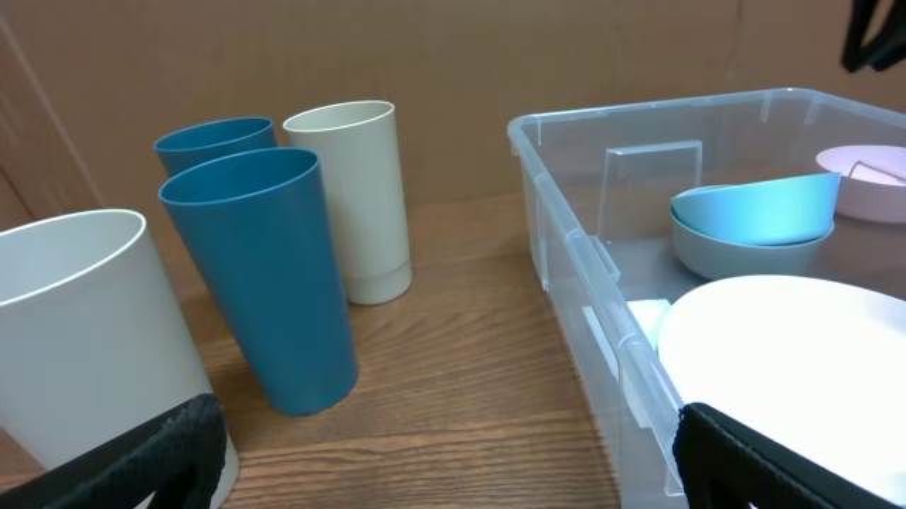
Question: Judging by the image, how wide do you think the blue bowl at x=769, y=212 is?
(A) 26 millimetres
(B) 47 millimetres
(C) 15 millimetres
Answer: (B) 47 millimetres

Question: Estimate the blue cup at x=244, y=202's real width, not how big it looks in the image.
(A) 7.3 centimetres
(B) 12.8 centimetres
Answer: (A) 7.3 centimetres

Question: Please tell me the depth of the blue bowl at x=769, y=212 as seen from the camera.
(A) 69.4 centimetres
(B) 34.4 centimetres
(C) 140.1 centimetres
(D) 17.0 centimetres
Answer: (B) 34.4 centimetres

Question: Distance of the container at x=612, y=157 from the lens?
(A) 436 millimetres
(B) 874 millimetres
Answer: (A) 436 millimetres

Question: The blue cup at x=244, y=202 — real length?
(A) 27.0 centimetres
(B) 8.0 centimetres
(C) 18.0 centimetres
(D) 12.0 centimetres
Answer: (C) 18.0 centimetres

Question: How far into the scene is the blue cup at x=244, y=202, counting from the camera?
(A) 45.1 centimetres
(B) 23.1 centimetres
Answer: (B) 23.1 centimetres

